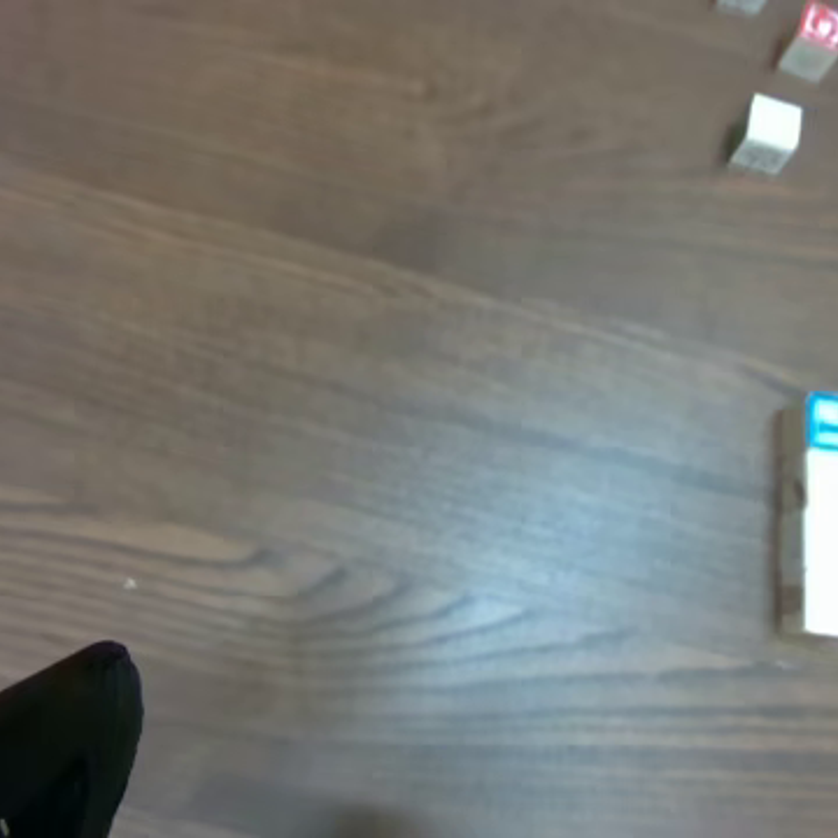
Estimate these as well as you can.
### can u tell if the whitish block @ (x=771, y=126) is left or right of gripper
Looks like right.

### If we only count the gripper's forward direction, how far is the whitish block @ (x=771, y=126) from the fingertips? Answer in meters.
About 0.395 meters along the axis.

